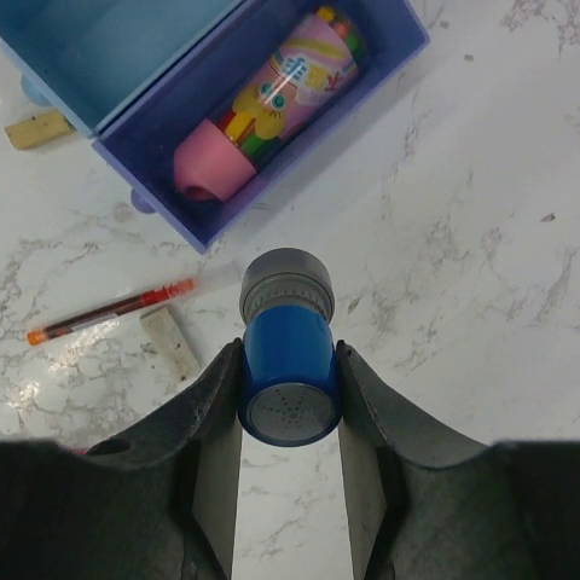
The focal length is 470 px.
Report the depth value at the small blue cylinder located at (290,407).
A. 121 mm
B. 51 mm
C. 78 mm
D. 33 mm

A.

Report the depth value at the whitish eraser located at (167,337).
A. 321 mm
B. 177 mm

A.

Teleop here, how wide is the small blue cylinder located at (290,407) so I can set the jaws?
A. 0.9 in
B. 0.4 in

A.

